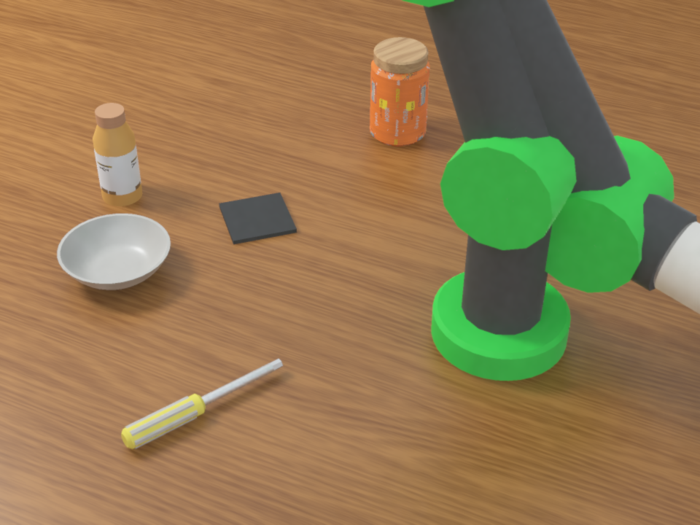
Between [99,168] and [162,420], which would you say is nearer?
[162,420]

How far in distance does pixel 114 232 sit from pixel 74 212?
7.8 centimetres

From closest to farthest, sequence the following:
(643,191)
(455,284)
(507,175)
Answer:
(507,175) → (643,191) → (455,284)

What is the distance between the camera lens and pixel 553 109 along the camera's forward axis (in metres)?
0.883

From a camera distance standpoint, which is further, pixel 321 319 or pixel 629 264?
pixel 321 319

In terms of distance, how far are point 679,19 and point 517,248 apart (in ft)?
2.569

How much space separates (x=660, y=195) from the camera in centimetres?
95.8

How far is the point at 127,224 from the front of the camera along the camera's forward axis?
1.149 m

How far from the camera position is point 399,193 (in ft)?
4.039

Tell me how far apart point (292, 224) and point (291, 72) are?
1.066ft

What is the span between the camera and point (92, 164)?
127.1cm

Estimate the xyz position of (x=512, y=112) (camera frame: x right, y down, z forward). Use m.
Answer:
(0.127, -0.117, 0.872)

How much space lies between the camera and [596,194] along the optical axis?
920 millimetres

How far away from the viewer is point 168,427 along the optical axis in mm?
950

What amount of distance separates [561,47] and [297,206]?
0.418 meters

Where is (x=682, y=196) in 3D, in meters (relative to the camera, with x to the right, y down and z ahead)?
(0.366, -0.073, 1.230)

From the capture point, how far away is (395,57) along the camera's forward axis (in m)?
1.239
